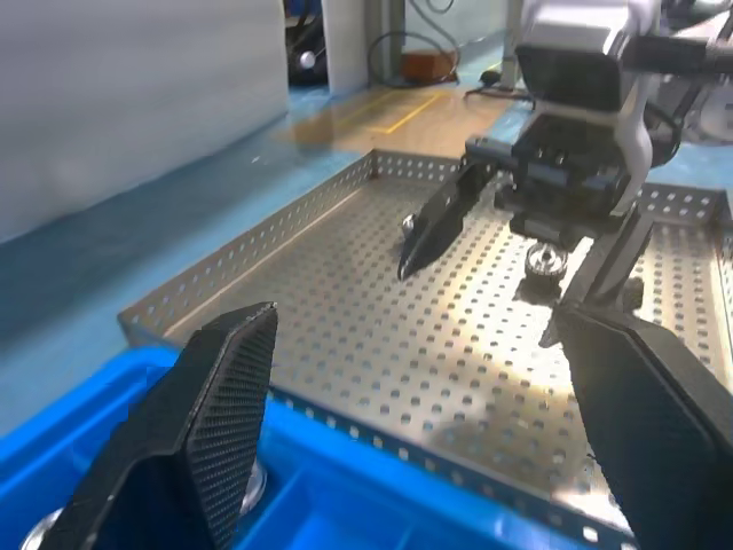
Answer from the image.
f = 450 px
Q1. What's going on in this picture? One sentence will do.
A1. A pair of dark gripper fingers reaches over a blue plastic container, with a perforated metal tray and another robotic gripper beyond it.

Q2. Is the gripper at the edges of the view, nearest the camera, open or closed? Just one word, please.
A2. Open

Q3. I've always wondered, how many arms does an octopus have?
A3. An octopus has eight arms.

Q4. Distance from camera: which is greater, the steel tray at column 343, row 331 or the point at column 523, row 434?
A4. The steel tray at column 343, row 331

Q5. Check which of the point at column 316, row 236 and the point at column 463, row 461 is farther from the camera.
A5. The point at column 316, row 236

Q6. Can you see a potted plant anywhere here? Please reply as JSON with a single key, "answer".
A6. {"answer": "no"}

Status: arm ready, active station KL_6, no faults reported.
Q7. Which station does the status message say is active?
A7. The active station is KL_6.

